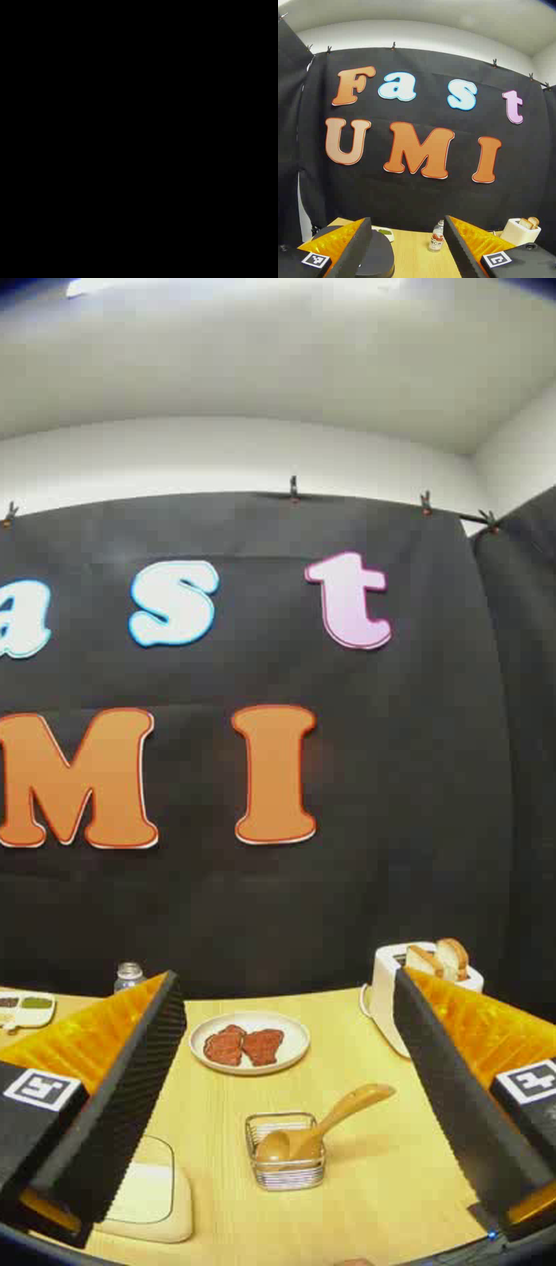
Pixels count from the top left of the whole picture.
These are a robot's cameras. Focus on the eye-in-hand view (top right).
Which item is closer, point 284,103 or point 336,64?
point 284,103

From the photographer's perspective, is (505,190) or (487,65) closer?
(505,190)

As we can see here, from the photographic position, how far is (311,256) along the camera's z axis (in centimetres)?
5.0

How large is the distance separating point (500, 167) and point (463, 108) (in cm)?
46.9

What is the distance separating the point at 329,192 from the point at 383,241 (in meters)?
0.693

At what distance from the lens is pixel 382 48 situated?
3.095ft

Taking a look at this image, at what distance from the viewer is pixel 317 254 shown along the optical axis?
0.178ft

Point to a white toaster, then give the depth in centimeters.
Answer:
[521,230], 49.0 centimeters

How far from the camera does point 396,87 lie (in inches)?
35.49

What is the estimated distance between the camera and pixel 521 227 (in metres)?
0.504

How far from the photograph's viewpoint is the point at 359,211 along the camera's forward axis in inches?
31.51

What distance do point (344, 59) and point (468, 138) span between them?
3.445 ft

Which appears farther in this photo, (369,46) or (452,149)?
(369,46)

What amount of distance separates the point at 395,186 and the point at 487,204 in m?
0.591

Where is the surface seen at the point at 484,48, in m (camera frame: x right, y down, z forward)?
(0.588, -0.893, 1.039)

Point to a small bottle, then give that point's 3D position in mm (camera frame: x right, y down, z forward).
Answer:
(437, 236), at (98, 463, 537)

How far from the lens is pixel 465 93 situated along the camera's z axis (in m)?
0.912

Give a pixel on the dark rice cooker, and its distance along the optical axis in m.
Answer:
(375, 263), 0.229 m

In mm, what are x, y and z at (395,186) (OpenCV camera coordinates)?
(-116, 301, 819)

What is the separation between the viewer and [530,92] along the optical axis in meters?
0.947
